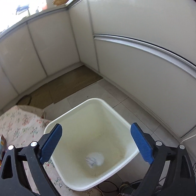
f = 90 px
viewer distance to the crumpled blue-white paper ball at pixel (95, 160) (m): 0.37
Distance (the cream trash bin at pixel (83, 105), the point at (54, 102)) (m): 0.51
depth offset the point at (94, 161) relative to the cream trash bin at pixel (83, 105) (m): 0.07
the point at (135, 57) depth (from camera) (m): 0.36
